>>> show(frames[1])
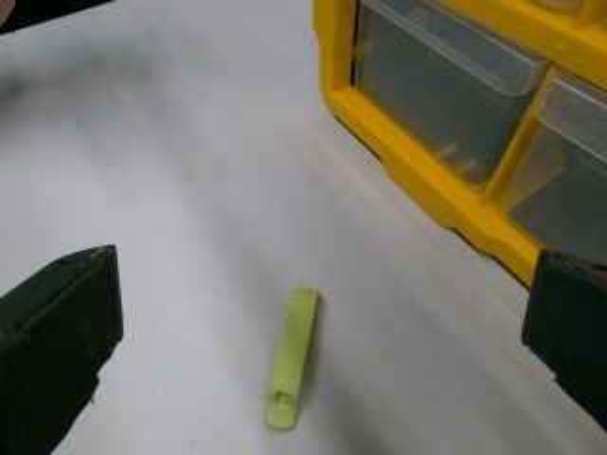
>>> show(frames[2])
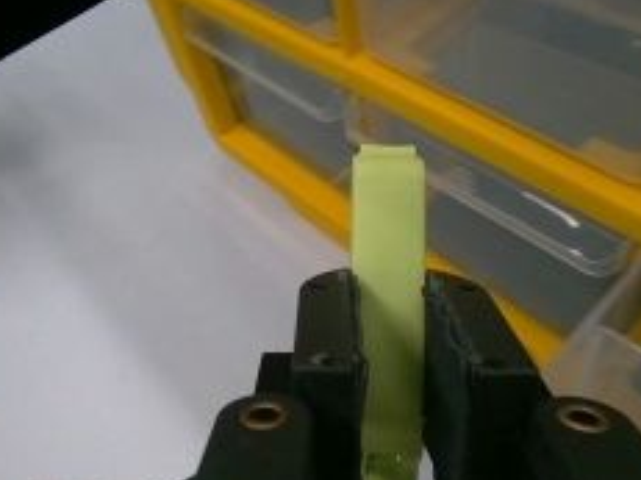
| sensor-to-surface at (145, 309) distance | 325 millimetres |
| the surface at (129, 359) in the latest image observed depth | 307 millimetres |
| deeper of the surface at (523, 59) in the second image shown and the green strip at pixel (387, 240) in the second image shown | The surface at (523, 59) in the second image shown |
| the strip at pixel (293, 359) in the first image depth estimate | 189 millimetres |
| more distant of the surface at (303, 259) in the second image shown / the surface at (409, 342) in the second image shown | The surface at (303, 259) in the second image shown |
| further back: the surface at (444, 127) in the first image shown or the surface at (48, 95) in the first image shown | The surface at (48, 95) in the first image shown |
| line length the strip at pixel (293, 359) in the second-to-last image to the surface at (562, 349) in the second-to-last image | 126 millimetres |
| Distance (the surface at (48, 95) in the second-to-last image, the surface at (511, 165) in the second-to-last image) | 339 millimetres |
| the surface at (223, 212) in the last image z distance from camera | 360 millimetres |
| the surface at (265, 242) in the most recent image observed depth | 338 millimetres |
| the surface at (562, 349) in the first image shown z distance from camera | 83 millimetres |
